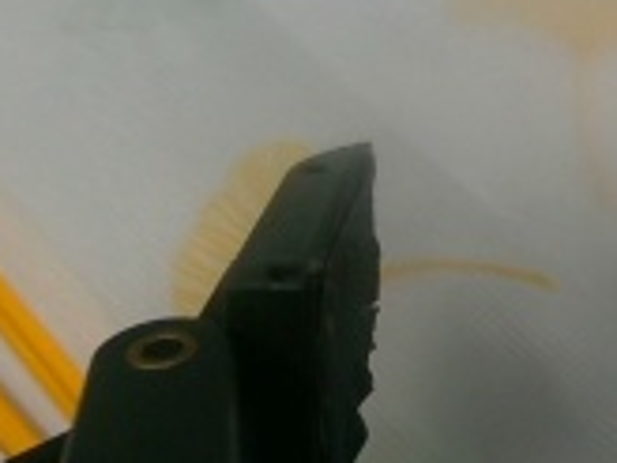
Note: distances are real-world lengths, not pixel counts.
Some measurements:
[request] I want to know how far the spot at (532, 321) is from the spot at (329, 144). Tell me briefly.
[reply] Best guess: 4.9 cm.
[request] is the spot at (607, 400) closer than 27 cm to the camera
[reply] Yes
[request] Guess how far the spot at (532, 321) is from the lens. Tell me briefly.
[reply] Approximately 13.8 cm.
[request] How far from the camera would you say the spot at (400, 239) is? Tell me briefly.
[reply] The spot at (400, 239) sits about 14.6 cm away.
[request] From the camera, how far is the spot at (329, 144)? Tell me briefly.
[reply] 15.3 cm, roughly.
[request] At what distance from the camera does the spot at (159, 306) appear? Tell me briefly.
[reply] 14.6 cm from the camera.
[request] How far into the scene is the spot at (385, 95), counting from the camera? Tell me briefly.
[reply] Approximately 15.6 cm.
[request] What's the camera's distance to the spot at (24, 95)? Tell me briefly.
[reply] 16.3 cm from the camera.
